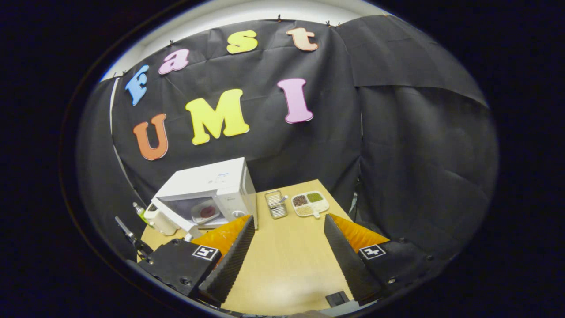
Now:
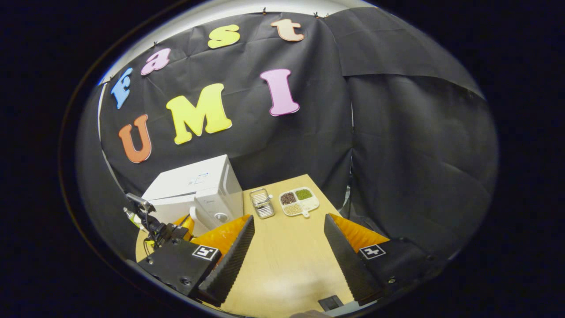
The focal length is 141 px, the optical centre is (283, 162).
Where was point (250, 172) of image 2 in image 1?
[265, 175]
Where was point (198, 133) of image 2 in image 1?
[216, 135]
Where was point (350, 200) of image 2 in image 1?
[356, 207]
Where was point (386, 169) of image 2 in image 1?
[392, 176]
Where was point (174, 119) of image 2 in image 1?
[192, 120]
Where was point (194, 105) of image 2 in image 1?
[213, 108]
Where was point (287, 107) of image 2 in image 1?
[302, 115]
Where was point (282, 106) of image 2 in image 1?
[297, 114]
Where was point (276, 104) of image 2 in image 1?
[291, 112]
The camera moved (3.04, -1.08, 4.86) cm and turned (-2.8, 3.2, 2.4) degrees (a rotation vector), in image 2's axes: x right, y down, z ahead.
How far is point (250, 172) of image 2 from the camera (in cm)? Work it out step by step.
In image 1: (265, 175)
Lens distortion: small
Corrected for the turn = (265, 175) rotated by (2.8, -3.2, -2.4) degrees = (257, 169)
Shift in x = 257 − 250 = 7 px, too small to triangulate
Depth ≈ 80.4 cm
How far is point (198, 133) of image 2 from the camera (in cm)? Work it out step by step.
In image 1: (216, 135)
Lens distortion: too large to triangulate
Depth ≈ 65.6 cm
